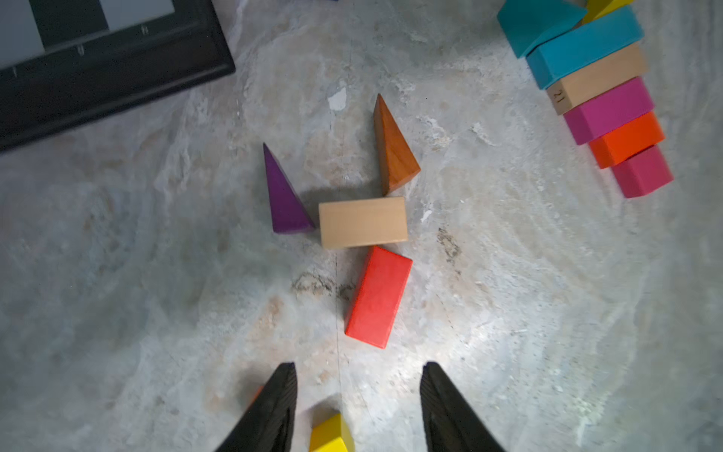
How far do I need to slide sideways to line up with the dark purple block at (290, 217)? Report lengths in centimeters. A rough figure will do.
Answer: left 4cm
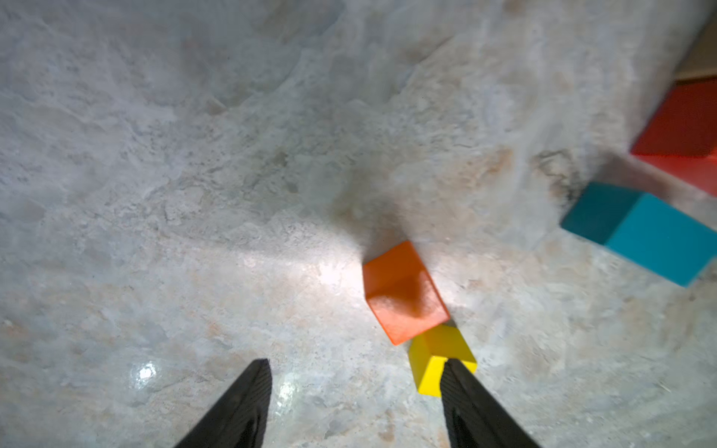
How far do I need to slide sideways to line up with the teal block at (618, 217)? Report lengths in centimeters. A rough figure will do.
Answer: right 11cm
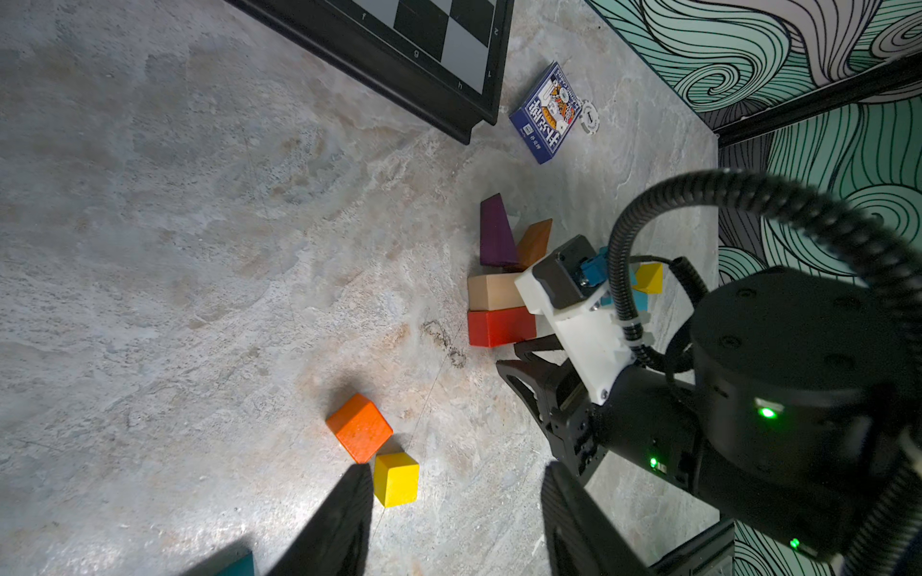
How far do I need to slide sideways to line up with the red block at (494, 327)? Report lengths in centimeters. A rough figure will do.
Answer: right 4cm
